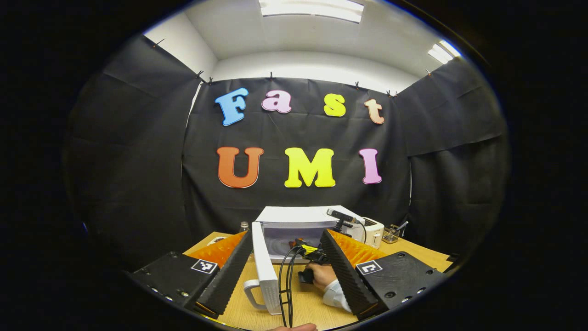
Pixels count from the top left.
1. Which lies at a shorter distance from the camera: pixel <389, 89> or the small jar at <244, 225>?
the small jar at <244, 225>
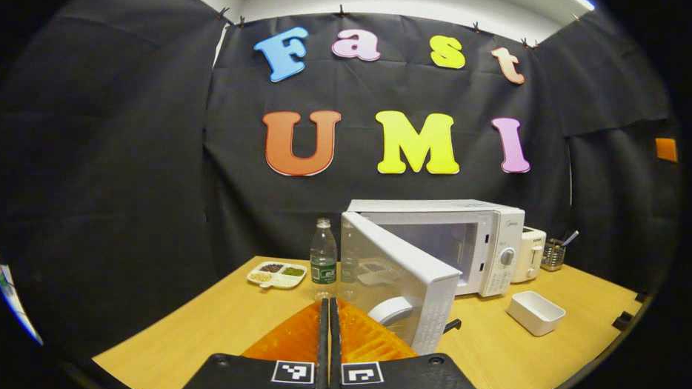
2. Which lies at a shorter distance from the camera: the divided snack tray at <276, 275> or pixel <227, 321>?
pixel <227, 321>
